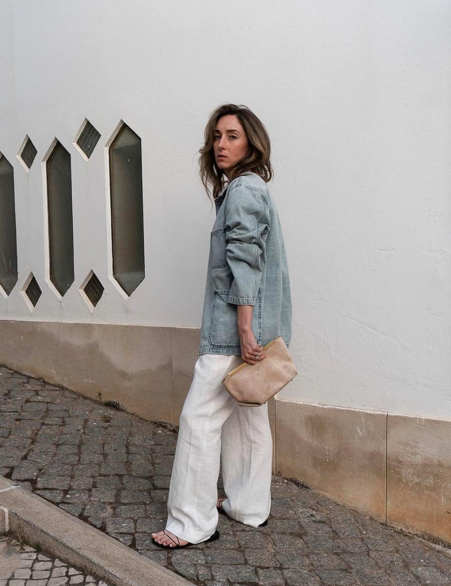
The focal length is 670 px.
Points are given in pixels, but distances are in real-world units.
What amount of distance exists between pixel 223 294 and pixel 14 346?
3.50m

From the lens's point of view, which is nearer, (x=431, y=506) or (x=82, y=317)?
(x=431, y=506)

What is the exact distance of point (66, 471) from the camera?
3.76 meters

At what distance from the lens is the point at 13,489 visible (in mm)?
3412

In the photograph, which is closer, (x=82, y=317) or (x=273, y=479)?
(x=273, y=479)

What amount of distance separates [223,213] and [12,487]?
1.79 m

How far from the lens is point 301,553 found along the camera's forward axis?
9.73 feet

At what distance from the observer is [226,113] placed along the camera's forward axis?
2.99 metres

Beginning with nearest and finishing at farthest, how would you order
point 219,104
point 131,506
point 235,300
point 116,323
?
point 235,300 < point 131,506 < point 219,104 < point 116,323

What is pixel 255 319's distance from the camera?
9.57 feet

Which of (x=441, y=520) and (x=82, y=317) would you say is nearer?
(x=441, y=520)

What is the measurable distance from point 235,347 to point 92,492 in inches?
48.9

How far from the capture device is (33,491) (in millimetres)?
3475

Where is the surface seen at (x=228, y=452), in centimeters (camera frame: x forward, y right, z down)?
(325, 2, 77)

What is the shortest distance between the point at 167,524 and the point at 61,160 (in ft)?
11.1

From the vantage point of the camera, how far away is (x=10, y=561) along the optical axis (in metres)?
2.90

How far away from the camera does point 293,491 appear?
3662 mm

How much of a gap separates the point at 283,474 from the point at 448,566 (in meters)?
1.08

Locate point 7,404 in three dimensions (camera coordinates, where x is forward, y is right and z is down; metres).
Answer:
(4.98, -1.61, 0.83)

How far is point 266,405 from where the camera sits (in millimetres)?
3240

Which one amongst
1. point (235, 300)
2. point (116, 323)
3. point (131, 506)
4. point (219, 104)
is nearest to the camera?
point (235, 300)

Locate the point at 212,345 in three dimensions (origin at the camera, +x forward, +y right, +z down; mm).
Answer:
(2912, -57, 227)

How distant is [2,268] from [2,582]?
152 inches
